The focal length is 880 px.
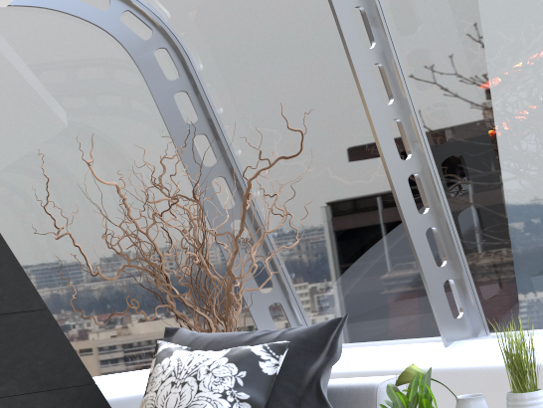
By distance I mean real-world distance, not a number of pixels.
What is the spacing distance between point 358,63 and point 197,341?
1647mm

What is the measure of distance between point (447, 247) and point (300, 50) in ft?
4.55

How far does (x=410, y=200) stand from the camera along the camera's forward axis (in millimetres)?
4553

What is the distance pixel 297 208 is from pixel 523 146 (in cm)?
165

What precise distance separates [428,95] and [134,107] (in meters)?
2.00

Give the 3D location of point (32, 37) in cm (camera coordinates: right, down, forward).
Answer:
(-145, -101, 549)

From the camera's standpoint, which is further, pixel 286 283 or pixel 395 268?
pixel 286 283

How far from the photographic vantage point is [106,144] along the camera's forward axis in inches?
218

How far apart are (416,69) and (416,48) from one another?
11 centimetres

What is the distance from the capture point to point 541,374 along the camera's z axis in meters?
3.86

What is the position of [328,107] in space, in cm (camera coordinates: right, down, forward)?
(32, -54, 503)

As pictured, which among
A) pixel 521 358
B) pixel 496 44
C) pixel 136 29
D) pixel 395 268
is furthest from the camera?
pixel 136 29

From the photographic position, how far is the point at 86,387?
4.36 m

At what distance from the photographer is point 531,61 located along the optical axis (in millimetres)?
4069

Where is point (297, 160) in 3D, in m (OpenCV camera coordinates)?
(0.16, -0.26, 5.34)

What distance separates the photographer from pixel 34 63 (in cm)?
547

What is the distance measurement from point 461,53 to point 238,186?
1.94 meters

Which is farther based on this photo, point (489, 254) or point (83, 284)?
point (83, 284)

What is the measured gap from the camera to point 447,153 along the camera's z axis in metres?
4.55

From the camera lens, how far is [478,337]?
4.64 m

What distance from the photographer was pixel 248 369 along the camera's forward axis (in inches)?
131

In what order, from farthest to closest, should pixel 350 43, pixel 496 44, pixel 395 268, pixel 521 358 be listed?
pixel 395 268 > pixel 350 43 > pixel 496 44 > pixel 521 358
